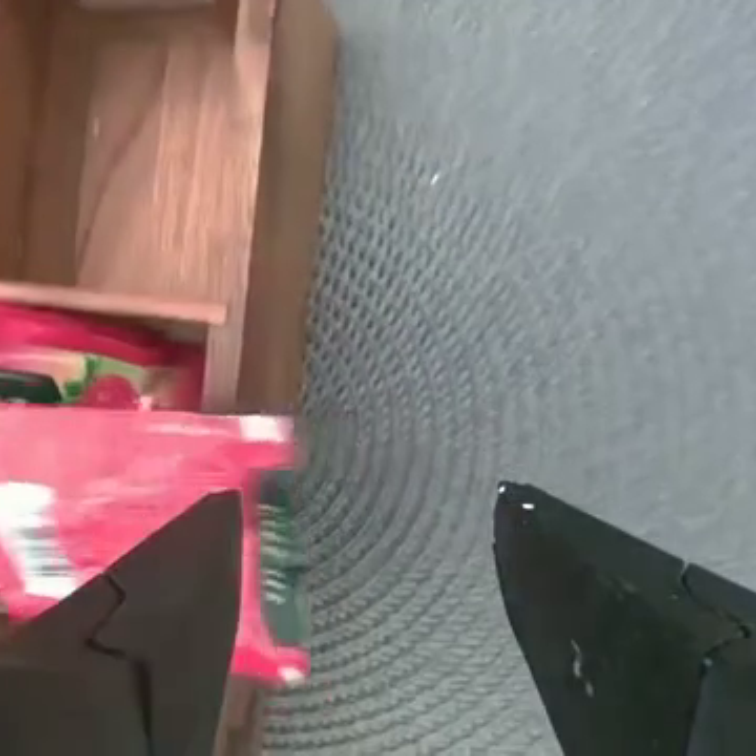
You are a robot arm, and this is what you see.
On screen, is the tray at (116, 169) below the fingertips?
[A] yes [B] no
B
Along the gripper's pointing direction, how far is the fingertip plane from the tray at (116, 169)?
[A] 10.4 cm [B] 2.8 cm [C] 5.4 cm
A
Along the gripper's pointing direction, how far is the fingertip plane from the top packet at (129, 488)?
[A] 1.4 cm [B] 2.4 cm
B
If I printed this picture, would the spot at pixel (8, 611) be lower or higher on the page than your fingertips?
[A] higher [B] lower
B
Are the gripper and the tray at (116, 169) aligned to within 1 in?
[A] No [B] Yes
A
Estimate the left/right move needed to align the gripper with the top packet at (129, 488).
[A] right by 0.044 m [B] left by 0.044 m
B
